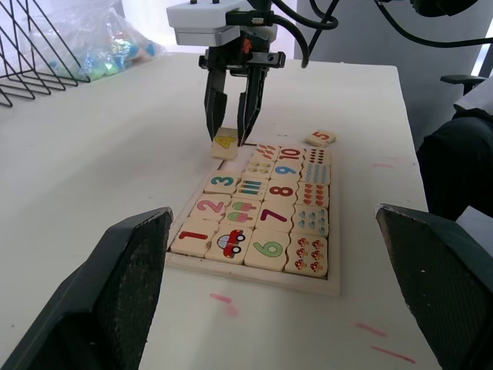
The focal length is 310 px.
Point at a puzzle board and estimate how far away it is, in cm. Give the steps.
Location: (264, 223)
Edges: (190, 198), (338, 224)
Span in the image = √((338 − 190)² + (224 − 198)²) = 150 px
True span ≈ 12.9 cm
Depth = focal length × true span ÷ span in the image = 310 × 12.9 ÷ 150 = 26.7 cm
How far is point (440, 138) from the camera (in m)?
0.79
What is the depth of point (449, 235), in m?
0.07
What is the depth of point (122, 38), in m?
0.68
